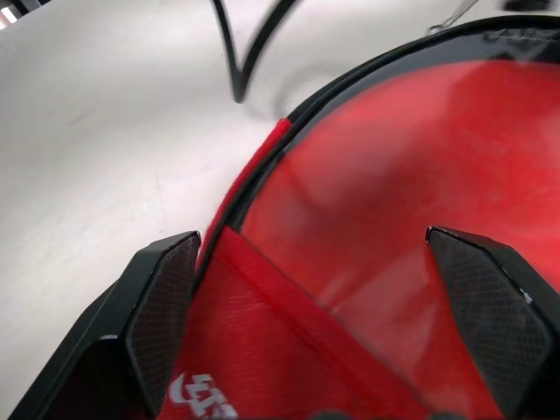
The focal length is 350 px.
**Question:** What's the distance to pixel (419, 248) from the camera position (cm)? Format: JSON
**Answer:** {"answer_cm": 10.7}

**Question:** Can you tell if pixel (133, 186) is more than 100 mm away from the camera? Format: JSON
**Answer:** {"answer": true}

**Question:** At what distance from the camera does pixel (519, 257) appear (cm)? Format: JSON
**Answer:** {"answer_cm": 7.4}

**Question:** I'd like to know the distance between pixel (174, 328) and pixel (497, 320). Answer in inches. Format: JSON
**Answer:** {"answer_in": 2.7}

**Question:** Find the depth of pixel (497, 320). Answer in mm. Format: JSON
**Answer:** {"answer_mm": 72}

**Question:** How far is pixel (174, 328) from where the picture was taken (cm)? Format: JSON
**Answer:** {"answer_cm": 8.0}

